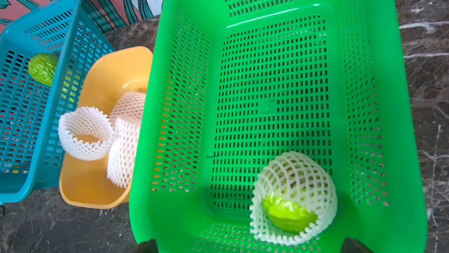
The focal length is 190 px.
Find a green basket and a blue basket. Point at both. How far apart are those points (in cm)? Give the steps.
Green basket: pixel (277, 73), depth ≈ 29.0 cm
Blue basket: pixel (21, 108), depth ≈ 43.2 cm
Difference in the image plane ≈ 56.1 cm
Depth difference = 43.2 - 29.0 = 14.2 cm
Straight-line distance = √(difference in the image plane² + depth difference²) = √(56.1² + 14.2²) = 57.9 cm
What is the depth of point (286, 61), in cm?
29.0
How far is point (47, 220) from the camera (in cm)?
39.4
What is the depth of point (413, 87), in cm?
23.3
